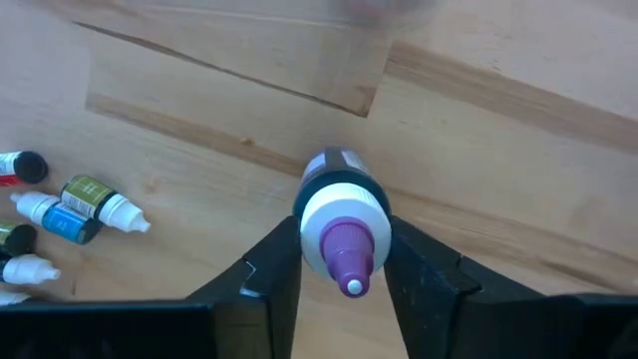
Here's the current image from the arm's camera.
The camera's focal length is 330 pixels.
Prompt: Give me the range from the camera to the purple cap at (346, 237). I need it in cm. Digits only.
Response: 8.6

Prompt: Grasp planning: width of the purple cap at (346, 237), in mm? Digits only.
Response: 13

